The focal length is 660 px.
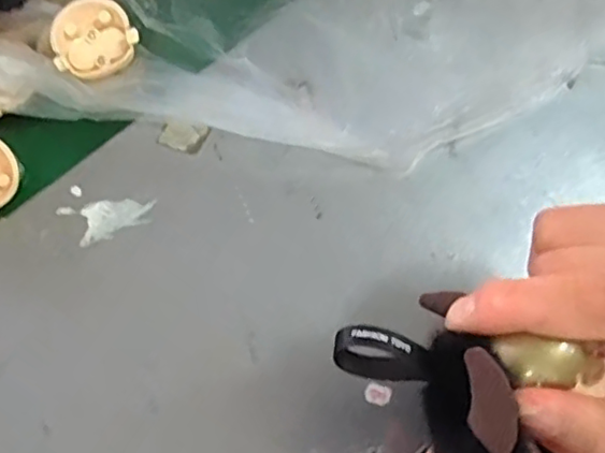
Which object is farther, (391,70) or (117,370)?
(391,70)

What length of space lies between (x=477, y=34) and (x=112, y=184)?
0.234m

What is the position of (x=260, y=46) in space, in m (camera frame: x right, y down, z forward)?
(-0.025, -0.108, 0.390)

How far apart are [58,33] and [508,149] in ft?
0.911

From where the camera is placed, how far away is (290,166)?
1.233ft

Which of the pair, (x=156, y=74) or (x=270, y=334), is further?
(x=156, y=74)

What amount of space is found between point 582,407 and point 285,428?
16.2 cm

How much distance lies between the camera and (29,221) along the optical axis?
365 mm

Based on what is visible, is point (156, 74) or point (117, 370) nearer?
point (117, 370)

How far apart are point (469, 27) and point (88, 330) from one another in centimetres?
28.2

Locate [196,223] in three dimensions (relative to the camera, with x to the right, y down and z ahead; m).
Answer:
(-0.059, -0.002, 0.364)

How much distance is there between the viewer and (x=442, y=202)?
0.367 m

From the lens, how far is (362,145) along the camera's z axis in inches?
14.12

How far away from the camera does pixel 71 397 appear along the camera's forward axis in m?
0.337

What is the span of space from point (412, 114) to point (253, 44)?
10.5 cm

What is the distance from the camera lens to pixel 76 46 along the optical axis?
1.291ft

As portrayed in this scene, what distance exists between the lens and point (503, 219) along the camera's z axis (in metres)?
0.365

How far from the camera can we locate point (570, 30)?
397 millimetres

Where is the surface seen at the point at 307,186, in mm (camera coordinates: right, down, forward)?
(3, -23, 370)

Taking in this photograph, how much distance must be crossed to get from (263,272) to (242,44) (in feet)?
0.466

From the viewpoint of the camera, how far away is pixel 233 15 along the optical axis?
422 millimetres
